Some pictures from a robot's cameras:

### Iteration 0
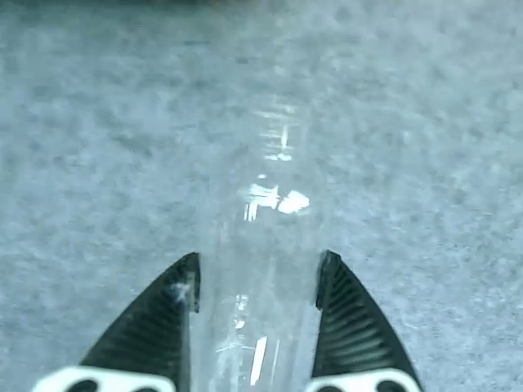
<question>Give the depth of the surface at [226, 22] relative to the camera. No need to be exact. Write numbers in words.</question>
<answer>one hundred seventy millimetres</answer>

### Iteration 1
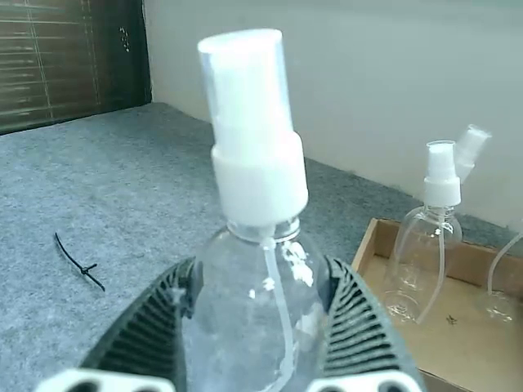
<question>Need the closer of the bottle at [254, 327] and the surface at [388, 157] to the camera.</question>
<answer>the bottle at [254, 327]</answer>
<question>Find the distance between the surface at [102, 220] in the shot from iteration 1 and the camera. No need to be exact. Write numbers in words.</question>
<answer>three hundred ninety-three millimetres</answer>
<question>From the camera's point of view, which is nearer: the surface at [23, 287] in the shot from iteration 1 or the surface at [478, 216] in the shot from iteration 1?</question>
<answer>the surface at [23, 287] in the shot from iteration 1</answer>

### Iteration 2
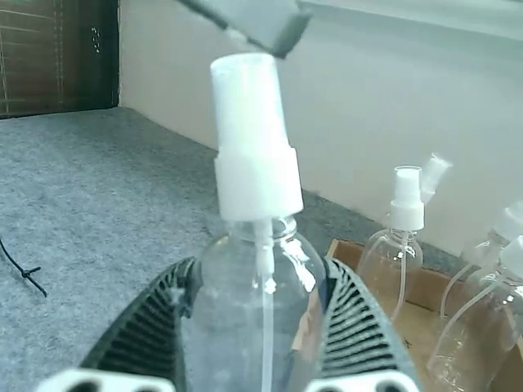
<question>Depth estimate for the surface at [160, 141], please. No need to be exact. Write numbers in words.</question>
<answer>six hundred seven millimetres</answer>
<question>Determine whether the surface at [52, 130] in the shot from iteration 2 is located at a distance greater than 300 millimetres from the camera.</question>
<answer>yes</answer>
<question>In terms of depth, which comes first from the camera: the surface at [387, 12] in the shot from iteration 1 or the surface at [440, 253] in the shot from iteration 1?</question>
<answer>the surface at [440, 253] in the shot from iteration 1</answer>
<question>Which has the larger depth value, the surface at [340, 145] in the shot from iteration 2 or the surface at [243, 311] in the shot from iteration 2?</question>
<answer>the surface at [340, 145] in the shot from iteration 2</answer>
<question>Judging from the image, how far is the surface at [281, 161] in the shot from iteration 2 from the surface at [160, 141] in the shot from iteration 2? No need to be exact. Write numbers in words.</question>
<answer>five hundred fifty-four millimetres</answer>
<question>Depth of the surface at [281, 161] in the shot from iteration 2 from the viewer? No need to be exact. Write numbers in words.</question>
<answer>ninety-one millimetres</answer>
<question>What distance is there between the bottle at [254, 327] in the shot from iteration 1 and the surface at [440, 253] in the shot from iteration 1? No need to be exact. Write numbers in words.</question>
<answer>two hundred one millimetres</answer>
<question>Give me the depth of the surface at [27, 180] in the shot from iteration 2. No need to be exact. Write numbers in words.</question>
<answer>four hundred twenty-nine millimetres</answer>
